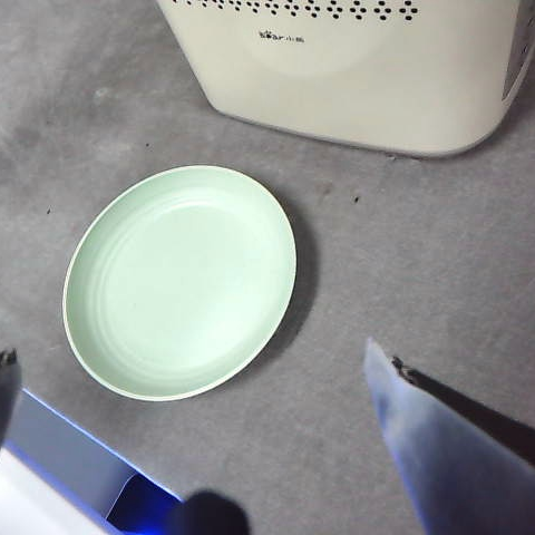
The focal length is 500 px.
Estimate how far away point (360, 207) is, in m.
0.385
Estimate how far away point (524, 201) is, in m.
0.344
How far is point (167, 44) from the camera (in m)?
0.546
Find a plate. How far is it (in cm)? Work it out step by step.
Position in the image: (181, 280)
Opposite edges: (88, 374), (270, 192)
Span in pixels = √((270 − 88)² + (374 − 192)²) = 257 px
Physical span ≈ 19.8 cm
Depth = focal length × physical span / span in pixels = 500 × 19.8 / 257 = 38.5 cm
